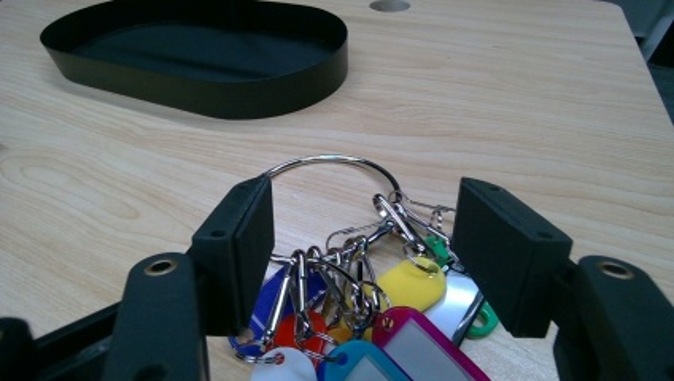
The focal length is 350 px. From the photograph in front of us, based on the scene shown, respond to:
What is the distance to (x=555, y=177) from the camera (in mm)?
199

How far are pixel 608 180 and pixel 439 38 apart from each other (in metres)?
0.214

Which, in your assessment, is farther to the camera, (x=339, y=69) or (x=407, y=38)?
(x=407, y=38)

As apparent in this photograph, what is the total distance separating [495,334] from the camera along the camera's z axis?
0.447 ft

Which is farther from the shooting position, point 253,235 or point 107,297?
point 107,297

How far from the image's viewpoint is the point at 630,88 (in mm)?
266

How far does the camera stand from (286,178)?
0.204m

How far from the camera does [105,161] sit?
0.730 ft

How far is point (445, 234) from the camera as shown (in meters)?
0.170

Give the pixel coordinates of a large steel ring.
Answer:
[329, 170]

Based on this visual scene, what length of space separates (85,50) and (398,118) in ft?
1.104

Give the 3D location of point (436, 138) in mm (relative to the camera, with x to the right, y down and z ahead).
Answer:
(66, -34, 227)

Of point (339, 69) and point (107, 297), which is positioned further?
point (339, 69)

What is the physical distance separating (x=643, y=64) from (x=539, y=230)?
33.0 cm

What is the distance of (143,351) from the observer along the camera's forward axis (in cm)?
4.7

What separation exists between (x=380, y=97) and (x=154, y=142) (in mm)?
166

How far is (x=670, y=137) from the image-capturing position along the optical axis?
0.728 feet

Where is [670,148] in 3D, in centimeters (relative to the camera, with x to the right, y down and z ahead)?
(20.7, -2.6, 21.4)
